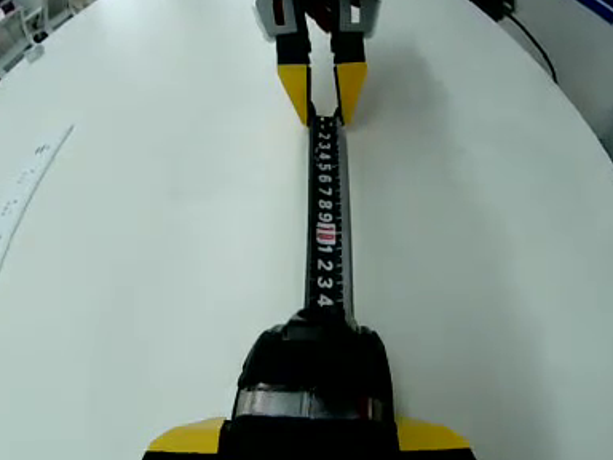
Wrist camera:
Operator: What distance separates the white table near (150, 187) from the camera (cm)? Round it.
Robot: I'd estimate 24 cm.
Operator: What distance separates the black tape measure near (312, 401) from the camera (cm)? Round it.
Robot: I'd estimate 8 cm.
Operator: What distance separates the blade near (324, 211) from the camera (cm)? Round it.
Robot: I'd estimate 20 cm.
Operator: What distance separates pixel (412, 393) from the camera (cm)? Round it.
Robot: I'd estimate 14 cm.
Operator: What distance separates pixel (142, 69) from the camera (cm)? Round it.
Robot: I'd estimate 37 cm.
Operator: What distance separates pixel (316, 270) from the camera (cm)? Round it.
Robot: I'd estimate 18 cm.
